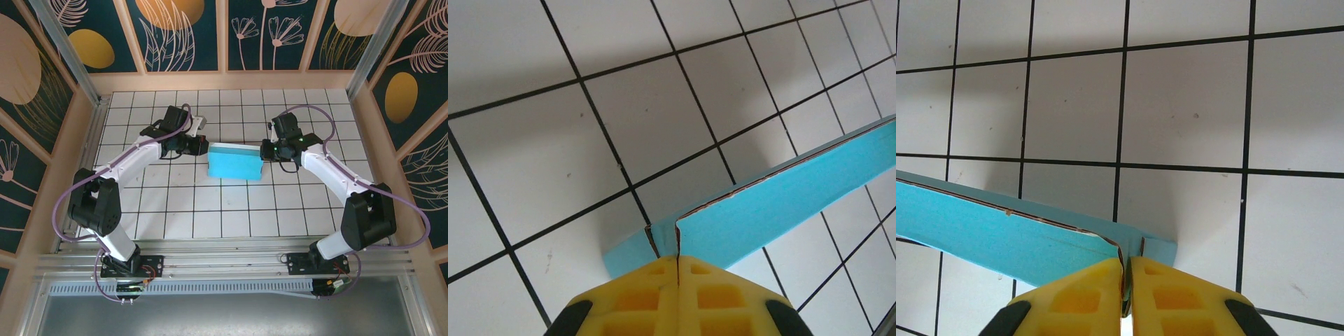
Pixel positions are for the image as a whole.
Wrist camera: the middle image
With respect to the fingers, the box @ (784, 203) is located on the right.
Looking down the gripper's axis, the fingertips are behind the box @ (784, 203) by 2.3 inches.
